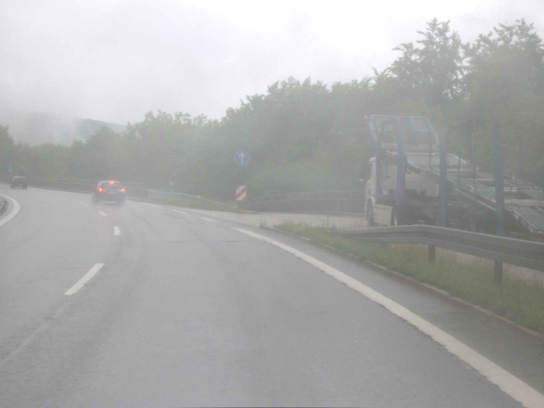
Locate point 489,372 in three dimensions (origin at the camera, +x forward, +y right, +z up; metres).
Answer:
(9.51, 1.77, -1.36)

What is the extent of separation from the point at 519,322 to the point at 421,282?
508cm

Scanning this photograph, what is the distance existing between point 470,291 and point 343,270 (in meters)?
5.88

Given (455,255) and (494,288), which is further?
(455,255)

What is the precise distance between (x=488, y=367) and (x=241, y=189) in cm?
5008

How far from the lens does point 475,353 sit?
10323 millimetres

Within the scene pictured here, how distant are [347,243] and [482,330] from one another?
13.4 m

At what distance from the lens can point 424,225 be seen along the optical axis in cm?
3892

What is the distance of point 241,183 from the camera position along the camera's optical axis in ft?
195

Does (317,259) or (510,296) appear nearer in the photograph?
(510,296)

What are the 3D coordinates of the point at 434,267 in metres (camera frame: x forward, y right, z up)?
(18.01, 2.51, -0.97)

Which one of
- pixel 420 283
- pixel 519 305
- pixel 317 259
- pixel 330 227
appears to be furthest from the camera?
pixel 330 227

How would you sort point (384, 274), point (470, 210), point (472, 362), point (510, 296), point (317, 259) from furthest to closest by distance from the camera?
1. point (470, 210)
2. point (317, 259)
3. point (384, 274)
4. point (510, 296)
5. point (472, 362)

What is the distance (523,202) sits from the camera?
99.5 feet

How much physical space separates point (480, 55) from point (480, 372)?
67.6 m

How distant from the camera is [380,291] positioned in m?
16.4

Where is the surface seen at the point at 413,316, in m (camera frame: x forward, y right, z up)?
(13.14, 1.59, -1.26)

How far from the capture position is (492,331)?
12.1 metres

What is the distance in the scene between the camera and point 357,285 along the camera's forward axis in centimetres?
1734

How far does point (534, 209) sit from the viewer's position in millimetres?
26875

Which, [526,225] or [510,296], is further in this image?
[526,225]

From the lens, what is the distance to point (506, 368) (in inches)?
377

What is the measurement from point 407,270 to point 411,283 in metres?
1.00
